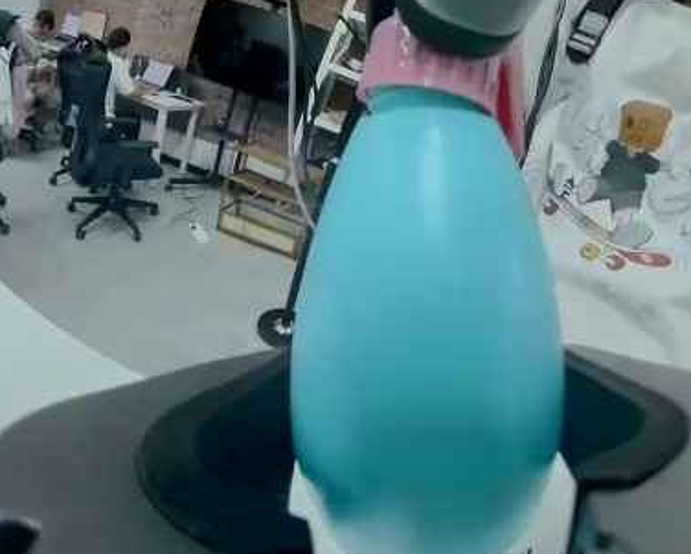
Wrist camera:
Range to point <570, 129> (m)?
Around 0.171 m.

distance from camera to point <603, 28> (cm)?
Estimated at 12.2 cm.

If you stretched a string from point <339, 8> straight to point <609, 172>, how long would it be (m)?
Straight line: 2.899 m.

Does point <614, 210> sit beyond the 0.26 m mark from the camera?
no

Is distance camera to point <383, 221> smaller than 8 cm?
yes

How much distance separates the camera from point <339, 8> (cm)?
Somewhere near 184.4 cm.

